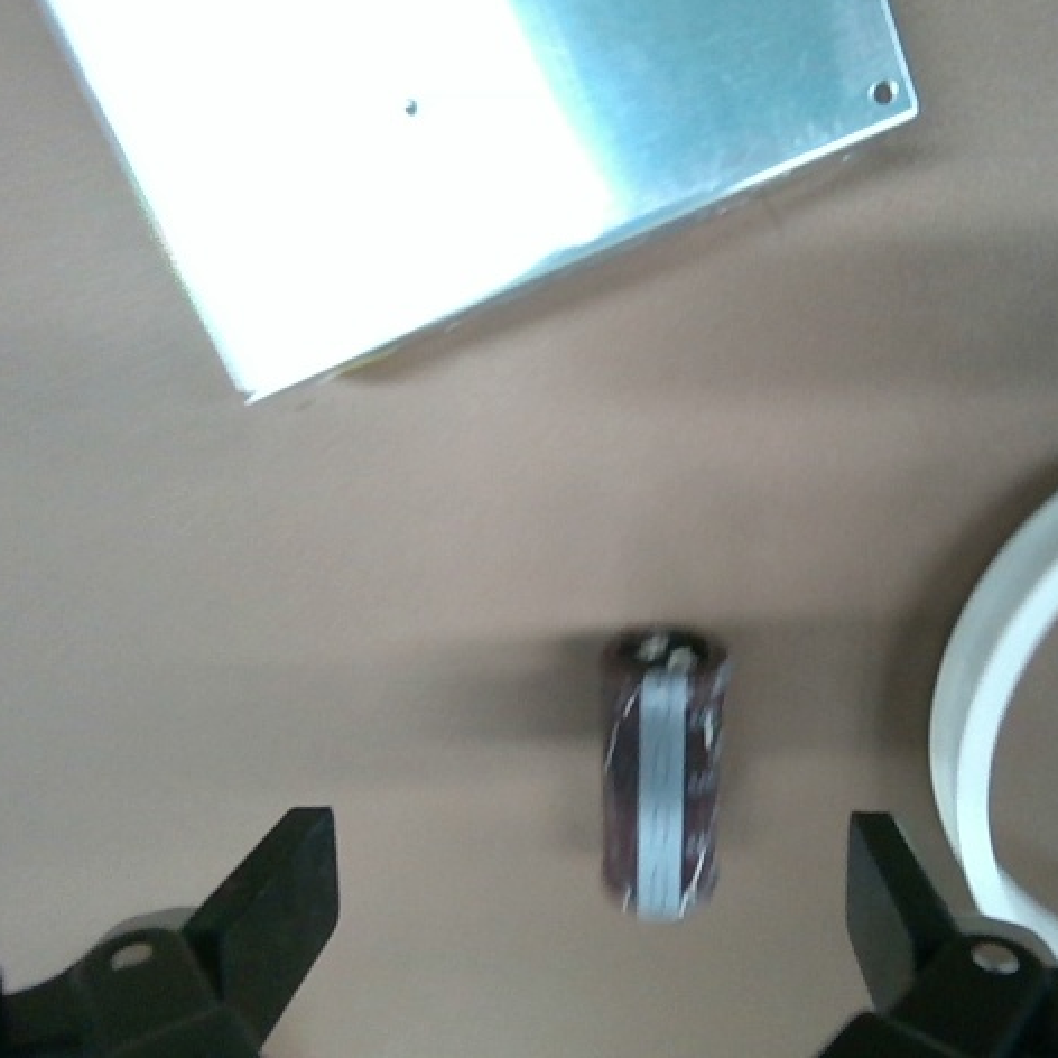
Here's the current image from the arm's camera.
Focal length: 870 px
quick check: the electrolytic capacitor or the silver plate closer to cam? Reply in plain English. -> I'd say the silver plate.
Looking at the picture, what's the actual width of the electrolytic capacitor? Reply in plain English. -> The electrolytic capacitor: about 26 millimeters.
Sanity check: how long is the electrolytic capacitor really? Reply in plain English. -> Around 67 millimeters, longest side.
